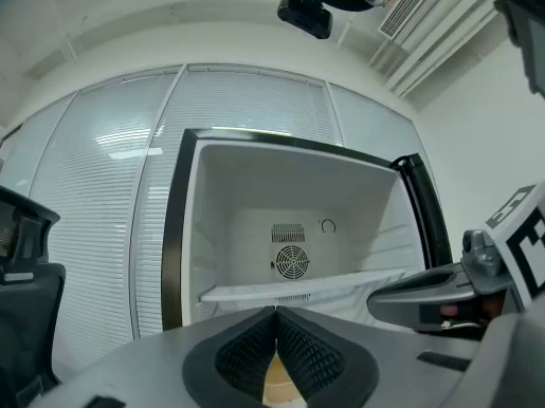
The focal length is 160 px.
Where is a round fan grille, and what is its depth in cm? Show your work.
Location: (290, 261)
Edge pixels: (276, 262), (308, 262)
Size in pixels = 308 - 276 = 32 px
True size ≈ 8.1 cm
Depth = focal length · true size / size in pixels = 160 · 8.1 / 32 = 40.5 cm
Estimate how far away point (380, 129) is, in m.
1.021
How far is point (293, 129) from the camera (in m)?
0.835
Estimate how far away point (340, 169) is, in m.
0.261
